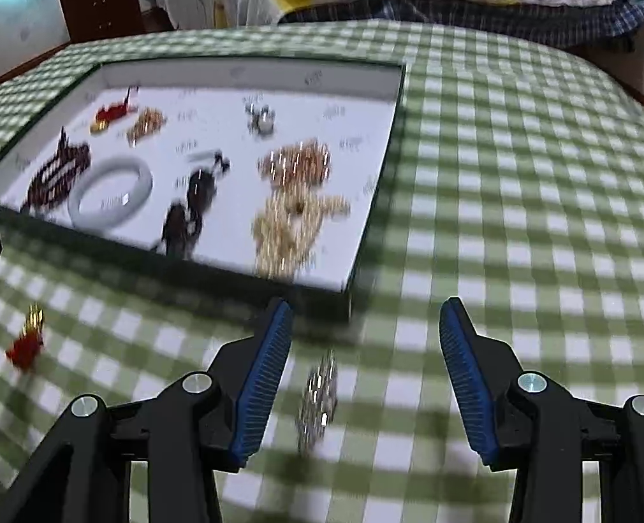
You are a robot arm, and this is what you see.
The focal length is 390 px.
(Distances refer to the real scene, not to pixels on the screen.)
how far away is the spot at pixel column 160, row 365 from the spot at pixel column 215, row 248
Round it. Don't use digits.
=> Three inches
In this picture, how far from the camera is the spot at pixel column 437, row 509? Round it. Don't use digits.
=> Five inches
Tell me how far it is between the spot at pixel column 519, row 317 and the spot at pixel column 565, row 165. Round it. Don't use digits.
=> Six inches
